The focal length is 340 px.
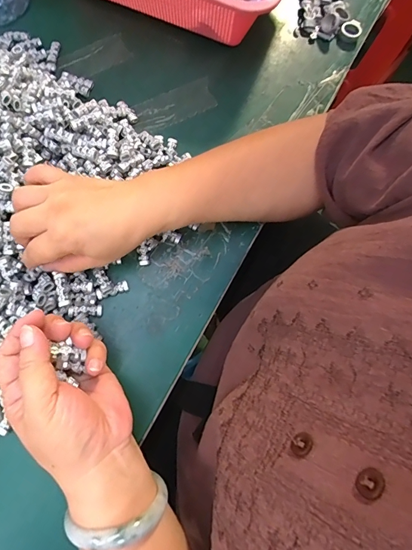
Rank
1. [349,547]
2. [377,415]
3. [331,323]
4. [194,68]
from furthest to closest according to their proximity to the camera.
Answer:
[194,68]
[331,323]
[377,415]
[349,547]

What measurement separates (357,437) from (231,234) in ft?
0.674

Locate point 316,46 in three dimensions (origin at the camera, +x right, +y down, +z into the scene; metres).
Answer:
(0.142, -0.296, 0.422)

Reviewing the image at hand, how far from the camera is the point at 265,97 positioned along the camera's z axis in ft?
1.303

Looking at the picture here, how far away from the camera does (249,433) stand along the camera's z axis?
0.239 metres

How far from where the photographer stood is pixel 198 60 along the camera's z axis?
1.305ft

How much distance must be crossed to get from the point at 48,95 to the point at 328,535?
38.4cm

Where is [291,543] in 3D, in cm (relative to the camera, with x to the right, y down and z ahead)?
(3.8, 12.3, 19.0)

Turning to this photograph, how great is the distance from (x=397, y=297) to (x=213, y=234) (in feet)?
0.583

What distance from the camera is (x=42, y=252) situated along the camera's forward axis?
0.259m

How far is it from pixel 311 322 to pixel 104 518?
0.175 m

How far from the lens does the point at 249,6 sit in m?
0.320

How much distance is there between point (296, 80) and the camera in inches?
15.83

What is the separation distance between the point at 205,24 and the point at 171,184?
240 mm

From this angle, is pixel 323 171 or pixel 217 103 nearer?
pixel 323 171

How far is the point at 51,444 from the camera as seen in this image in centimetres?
21.7

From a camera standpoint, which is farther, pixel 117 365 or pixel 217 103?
pixel 217 103

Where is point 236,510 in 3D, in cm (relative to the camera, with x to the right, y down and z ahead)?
(1.5, 13.1, 22.3)

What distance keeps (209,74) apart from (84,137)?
0.587 ft

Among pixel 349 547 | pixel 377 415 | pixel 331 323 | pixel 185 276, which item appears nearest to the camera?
pixel 349 547

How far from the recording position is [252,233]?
0.359 meters

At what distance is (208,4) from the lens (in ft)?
1.082

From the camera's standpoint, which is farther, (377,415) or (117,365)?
(117,365)
